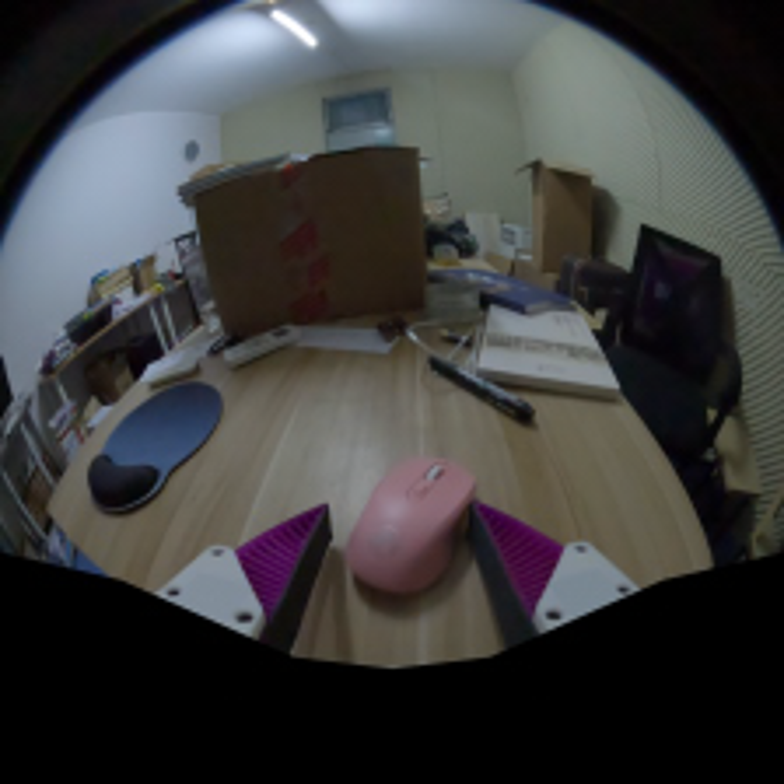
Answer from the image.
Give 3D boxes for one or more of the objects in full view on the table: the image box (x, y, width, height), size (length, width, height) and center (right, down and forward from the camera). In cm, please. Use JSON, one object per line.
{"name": "pink computer mouse", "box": [346, 458, 130, 137], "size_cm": [8.5, 5.4, 4.6], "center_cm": [1.3, 8.4, 17.2]}

